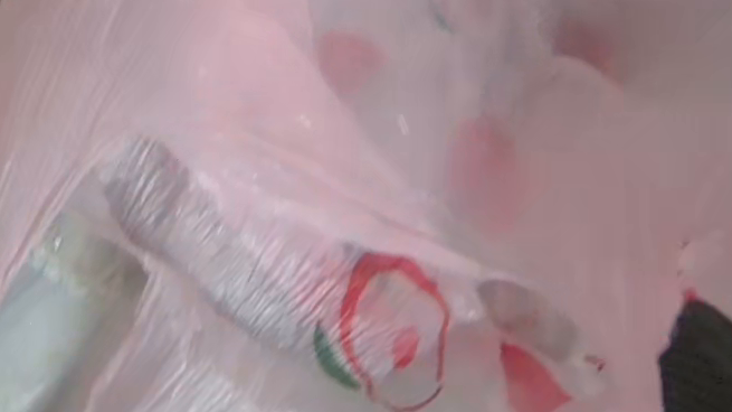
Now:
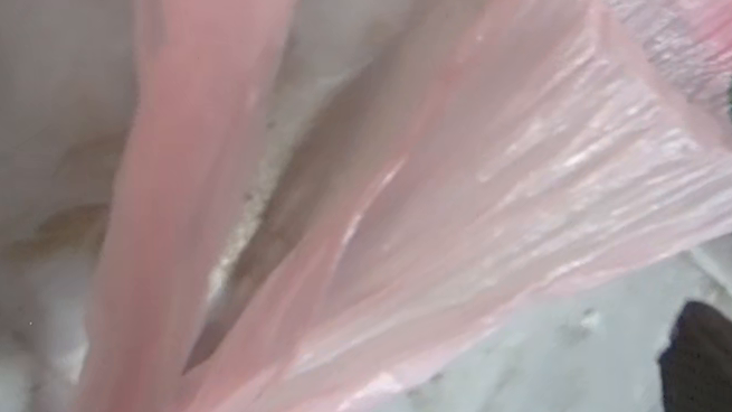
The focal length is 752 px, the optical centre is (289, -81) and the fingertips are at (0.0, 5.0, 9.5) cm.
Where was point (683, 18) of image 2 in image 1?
[280, 295]
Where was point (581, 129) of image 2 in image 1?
out of view
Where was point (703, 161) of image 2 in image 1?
out of view
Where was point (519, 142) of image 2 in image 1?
out of view
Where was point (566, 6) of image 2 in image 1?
[166, 341]
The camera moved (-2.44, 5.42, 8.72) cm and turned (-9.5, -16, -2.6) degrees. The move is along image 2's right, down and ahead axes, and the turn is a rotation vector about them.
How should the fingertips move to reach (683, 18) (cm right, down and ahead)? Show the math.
Match in image 1: (280, 295)
Lens distortion: small
Without the rotation = (280, 295) rotated by (9.5, 16, 2.6) degrees = (475, 162)
Disparity in x = 475 − 683 = -208 px
Pixels from centre = 475 − 289 = 186 px
Depth = (focal length × move right − pixels from centre × move ahead) / disparity = (752 × (-2.44) − 186 × 8.72) / (-208) = (-1834.88 − 1621.92) / (-208) = -3456.8 / (-208) = 16.6 cm
Right of the camera ≈ 8.7 cm
Down from the camera ≈ 2.0 cm
From the fingertips = (right, down, depth) − fingertips = (8.7, 2.0, 16.6) − (0.0, 5.0, 9.5) = (8.7, -3.0, 7.1) cm
If I closed now, would that point be between the fingertips? no
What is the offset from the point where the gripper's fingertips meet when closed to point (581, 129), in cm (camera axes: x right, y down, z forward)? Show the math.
Match in image 1: out of view, so can't triangulate
Depth ≈ 12.6 cm
Right of the camera ≈ 4.9 cm
Down from the camera ≈ 3.3 cm
From the fingertips = (right, down, depth) − fingertips = (4.9, 3.3, 12.6) − (0.0, 5.0, 9.5) = (4.9, -1.7, 3.1) cm
If I closed now, would that point be between the fingertips? no
